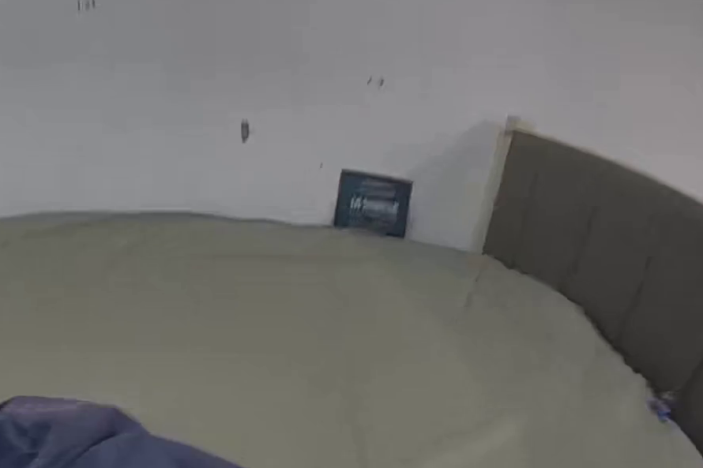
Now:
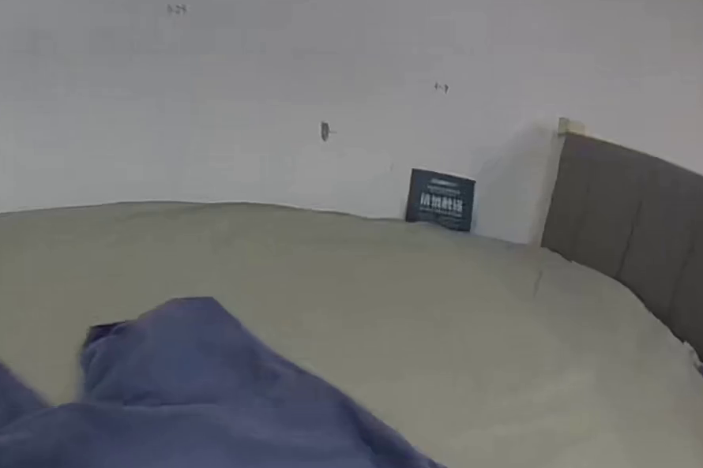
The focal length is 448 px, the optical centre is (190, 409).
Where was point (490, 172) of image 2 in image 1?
[429, 171]
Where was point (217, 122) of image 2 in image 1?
[130, 126]
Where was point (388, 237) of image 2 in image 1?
[310, 251]
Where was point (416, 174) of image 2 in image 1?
[346, 176]
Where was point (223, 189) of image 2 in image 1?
[137, 197]
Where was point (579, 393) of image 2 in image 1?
[496, 456]
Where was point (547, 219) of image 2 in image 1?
[491, 221]
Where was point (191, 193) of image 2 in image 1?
[104, 202]
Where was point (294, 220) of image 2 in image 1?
[203, 233]
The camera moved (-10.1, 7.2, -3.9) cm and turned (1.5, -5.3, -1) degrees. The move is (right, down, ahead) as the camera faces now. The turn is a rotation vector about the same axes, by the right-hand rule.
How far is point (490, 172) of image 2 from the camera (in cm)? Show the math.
Same point in image 1: (429, 171)
Lens distortion: too large to triangulate
Depth ≈ 84.3 cm
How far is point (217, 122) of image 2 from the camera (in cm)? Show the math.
Same point in image 1: (130, 126)
Lens distortion: too large to triangulate
Depth ≈ 88.4 cm
